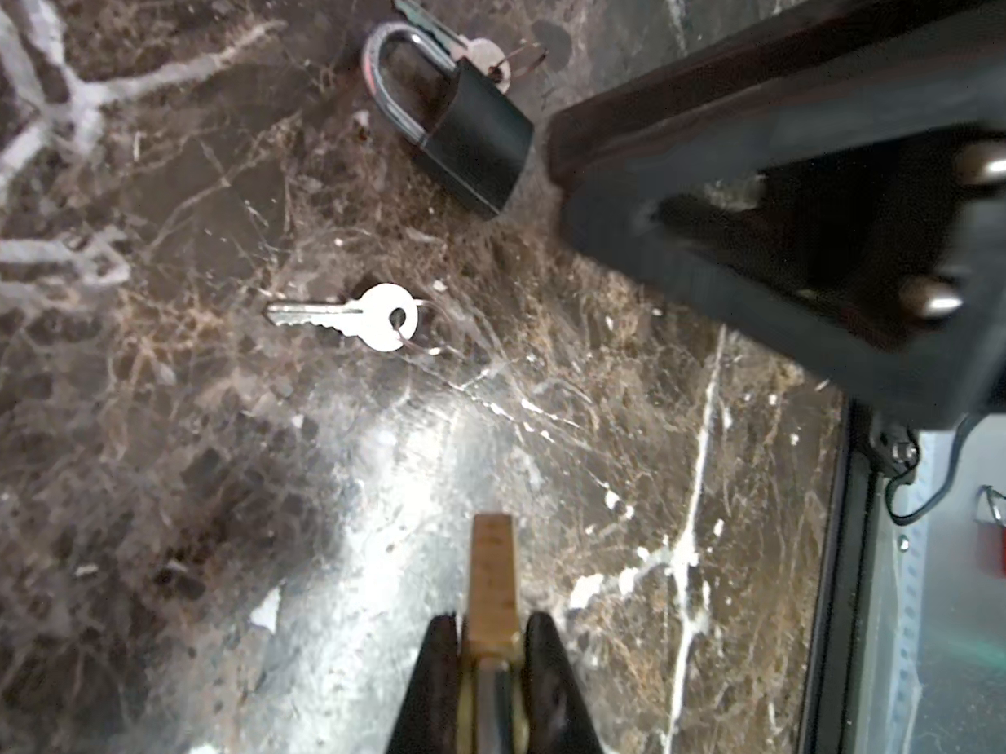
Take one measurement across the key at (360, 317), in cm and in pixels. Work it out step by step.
Actual span ≈ 3.6 cm
Edge pixels: (267, 317), (417, 317)
Span in the image = 417 - 267 = 150 px
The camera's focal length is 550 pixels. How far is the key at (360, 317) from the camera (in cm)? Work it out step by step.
Depth = focal length × actual span / span in the image = 550 × 3.6 / 150 = 13.2 cm
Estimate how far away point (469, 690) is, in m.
0.076
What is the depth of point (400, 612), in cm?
13.8
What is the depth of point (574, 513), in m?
0.176
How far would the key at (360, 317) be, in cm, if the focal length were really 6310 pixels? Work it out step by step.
Depth = focal length × actual span / span in the image = 6310 × 3.6 / 150 = 151.4 cm
